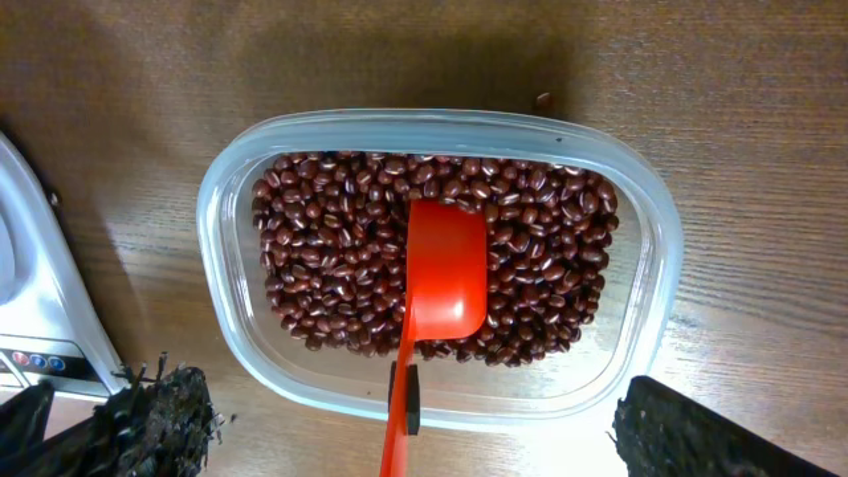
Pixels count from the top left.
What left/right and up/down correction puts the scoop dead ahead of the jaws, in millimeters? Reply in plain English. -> Needs 9 millimeters right and 6 millimeters up to point at the scoop.
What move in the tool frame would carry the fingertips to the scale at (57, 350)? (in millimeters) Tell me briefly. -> You'd move 232 millimeters left, 107 millimeters down and 143 millimeters forward.
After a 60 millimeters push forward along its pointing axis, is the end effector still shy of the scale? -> Yep
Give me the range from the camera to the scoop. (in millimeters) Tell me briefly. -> Roughly 155 millimeters.
